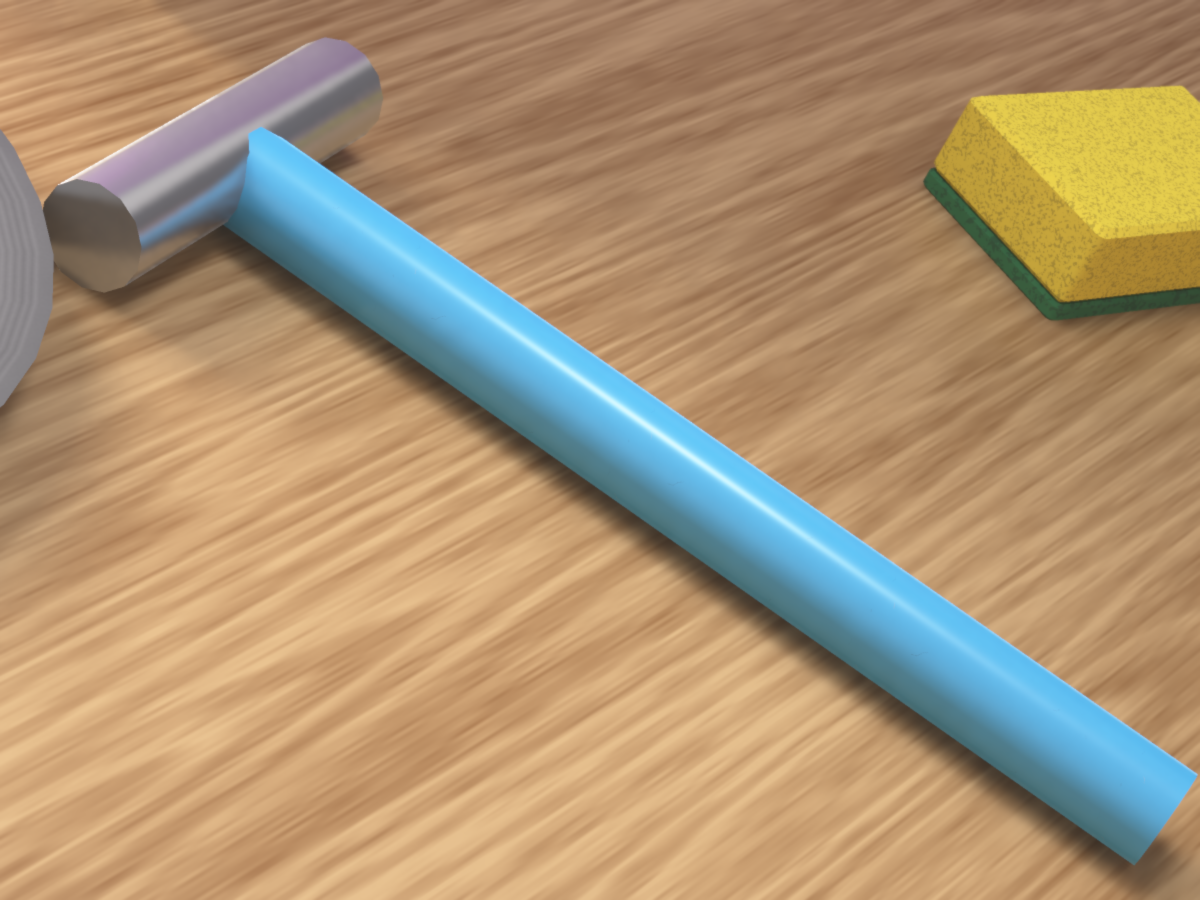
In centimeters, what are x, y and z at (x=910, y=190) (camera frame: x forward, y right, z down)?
(95.7, 8.8, -7.4)

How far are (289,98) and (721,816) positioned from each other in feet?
0.695

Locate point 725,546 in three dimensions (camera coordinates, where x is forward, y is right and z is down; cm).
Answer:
(76.6, 2.8, 2.2)

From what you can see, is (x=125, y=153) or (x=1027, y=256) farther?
(x=1027, y=256)

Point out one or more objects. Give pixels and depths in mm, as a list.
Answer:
- hammer [592,422]: 771 mm

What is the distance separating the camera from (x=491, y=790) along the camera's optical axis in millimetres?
692

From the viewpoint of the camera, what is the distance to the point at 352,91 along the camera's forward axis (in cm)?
82.8

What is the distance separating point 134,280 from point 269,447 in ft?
0.188

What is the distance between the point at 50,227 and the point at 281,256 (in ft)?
0.189

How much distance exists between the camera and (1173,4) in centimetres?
112.9

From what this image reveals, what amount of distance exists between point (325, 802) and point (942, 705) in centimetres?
15.8

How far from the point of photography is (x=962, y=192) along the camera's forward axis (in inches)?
37.41

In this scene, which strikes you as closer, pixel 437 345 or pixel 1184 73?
pixel 437 345

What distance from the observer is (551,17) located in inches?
37.30

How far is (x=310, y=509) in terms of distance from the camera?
2.418ft

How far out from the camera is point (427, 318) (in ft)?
2.554

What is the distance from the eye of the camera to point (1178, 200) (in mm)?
947
